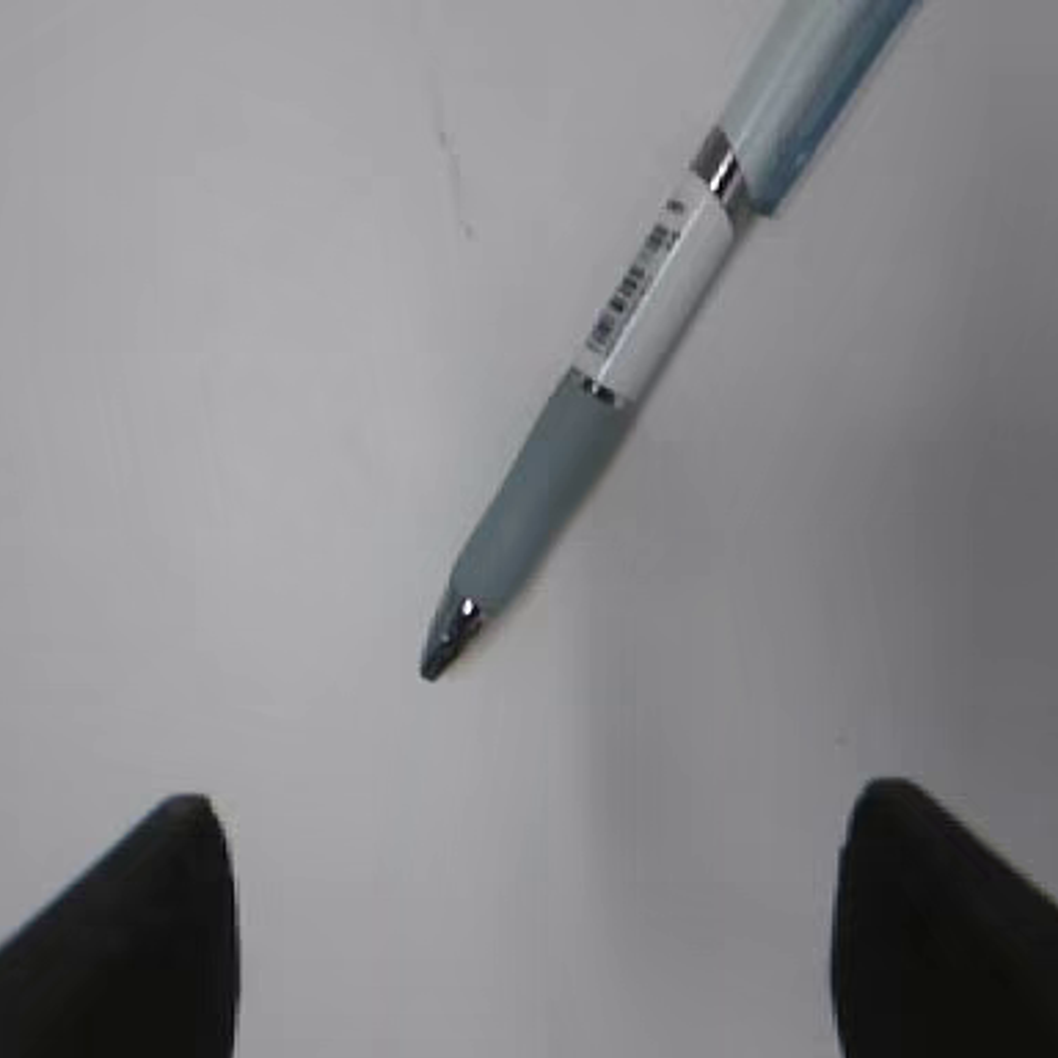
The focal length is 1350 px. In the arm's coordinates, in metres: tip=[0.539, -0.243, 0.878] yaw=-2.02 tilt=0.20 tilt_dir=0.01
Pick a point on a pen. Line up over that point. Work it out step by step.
Pen: pixel (819, 48)
Spot straight below the gripper: (583, 618)
Offset right in the picture ≈ 0.033 m
Offset up in the picture ≈ 0.085 m
Picture right, in the arm's axes = (cos(yaw), sin(yaw)) = (cos(-2.02), sin(-2.02)) = (-0.434, -0.901)
Picture up, in the arm's axes = (-sin(yaw), cos(yaw)) = (0.901, -0.434)
Move = offset right × picture right + offset up × picture up = 0.033 × (-0.434, -0.901) + 0.085 × (0.901, -0.434) = (0.062, -0.067) m
Goal = tip + move = (0.539, -0.243) + (0.062, -0.067) = (0.601, -0.310) m
Length of the move = √(0.062² + (-0.067)²) = 0.091 m
Lined up before the move (within 0.02 m)? 0.091 ≥ 0.02, so no
